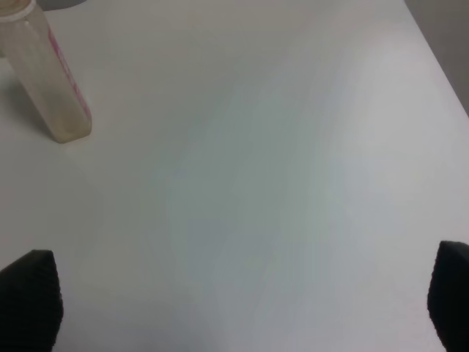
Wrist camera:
1. Looking down the gripper's axis, how far ahead of the tips is the bottle near 31,50?
0.267 metres
2. Is the bottle near 31,50 located at the right of the gripper, in this picture? Yes or no?
no
